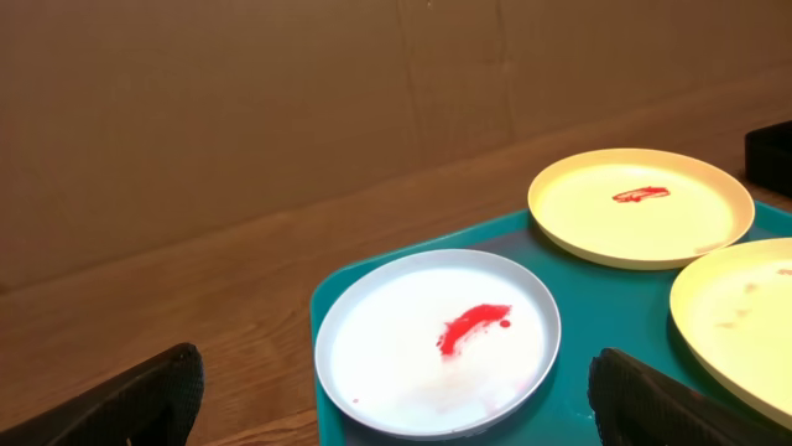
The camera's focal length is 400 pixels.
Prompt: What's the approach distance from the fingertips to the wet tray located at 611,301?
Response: 18.5 centimetres

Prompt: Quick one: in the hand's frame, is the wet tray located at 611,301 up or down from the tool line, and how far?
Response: 12.0 centimetres down

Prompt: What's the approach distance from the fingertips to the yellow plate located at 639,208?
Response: 28.8 centimetres

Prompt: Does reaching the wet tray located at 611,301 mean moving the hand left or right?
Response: Right

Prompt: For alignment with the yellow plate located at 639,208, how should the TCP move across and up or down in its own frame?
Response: 23.5 centimetres to the right / 8.6 centimetres down

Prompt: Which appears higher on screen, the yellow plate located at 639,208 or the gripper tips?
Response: The yellow plate located at 639,208

